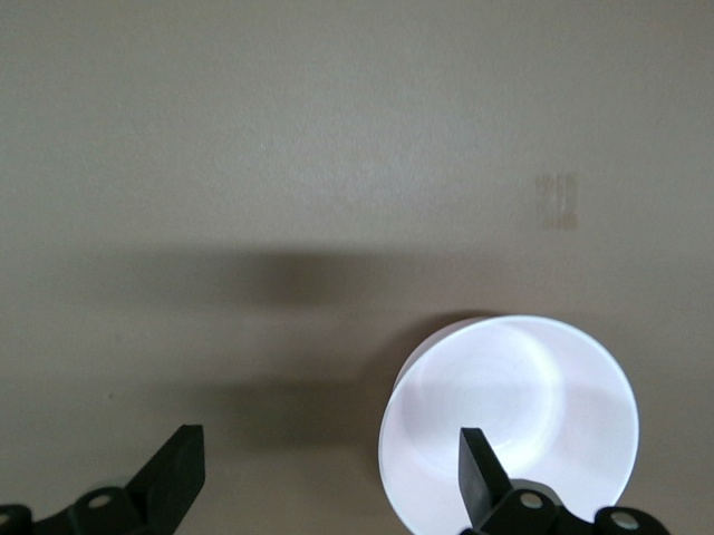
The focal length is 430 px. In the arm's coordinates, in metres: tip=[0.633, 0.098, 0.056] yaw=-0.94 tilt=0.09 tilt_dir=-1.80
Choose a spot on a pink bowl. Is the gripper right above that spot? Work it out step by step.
Pink bowl: at (536, 391)
Where the gripper would land: (334, 367)
Error right in the picture ≈ 0.110 m
Error up in the picture ≈ -0.016 m
Picture right, in the arm's axes = (cos(yaw), sin(yaw)) = (cos(-0.94), sin(-0.94)) = (0.590, -0.808)
Picture up, in the arm's axes = (-sin(yaw), cos(yaw)) = (0.808, 0.590)
Move = error right · picture right + error up · picture up = 0.110 · (0.590, -0.808) + (-0.016) · (0.808, 0.590) = (0.052, -0.098) m
Target = tip + move = (0.633, 0.098) + (0.052, -0.098) = (0.685, 0.000) m
Length of the move = √(0.052² + (-0.098)²) = 0.111 m
Lined up (within 0.02 m)? 0.111 ≥ 0.02, so no
